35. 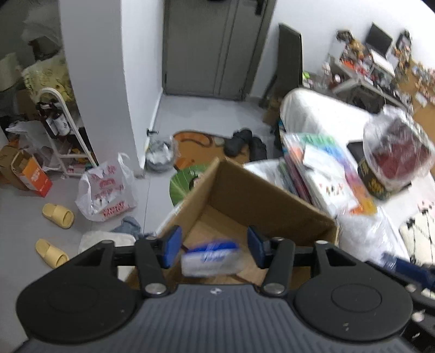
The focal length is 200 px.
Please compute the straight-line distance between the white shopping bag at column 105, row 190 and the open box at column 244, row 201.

Roughly 32 inches

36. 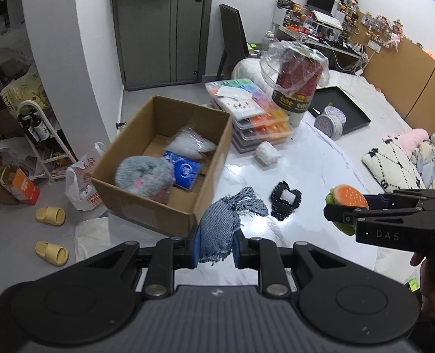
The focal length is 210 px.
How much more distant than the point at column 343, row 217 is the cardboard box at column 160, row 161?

Roughly 5 inches

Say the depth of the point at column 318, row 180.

Roughly 16 inches

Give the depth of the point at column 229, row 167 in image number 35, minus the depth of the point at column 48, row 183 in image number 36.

-33 inches

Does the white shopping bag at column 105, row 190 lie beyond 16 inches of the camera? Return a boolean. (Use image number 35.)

True

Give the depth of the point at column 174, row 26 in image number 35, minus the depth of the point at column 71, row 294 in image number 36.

44 inches

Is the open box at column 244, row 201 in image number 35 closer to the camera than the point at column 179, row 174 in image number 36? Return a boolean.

True

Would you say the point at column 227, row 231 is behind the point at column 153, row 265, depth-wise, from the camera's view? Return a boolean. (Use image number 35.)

True

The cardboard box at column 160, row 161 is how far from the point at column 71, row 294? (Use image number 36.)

Roughly 11 inches

